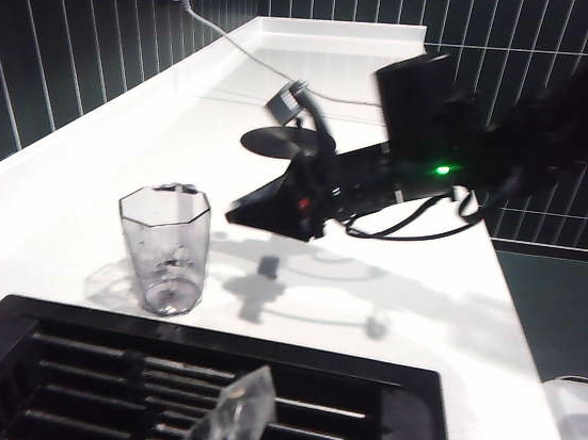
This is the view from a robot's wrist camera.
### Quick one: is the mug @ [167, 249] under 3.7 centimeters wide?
no

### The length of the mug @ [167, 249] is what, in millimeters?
122

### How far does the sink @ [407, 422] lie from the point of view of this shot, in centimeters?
35.5

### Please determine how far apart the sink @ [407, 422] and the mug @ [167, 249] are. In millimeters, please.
232

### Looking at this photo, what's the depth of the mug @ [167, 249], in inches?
16.3

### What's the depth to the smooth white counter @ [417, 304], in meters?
0.485

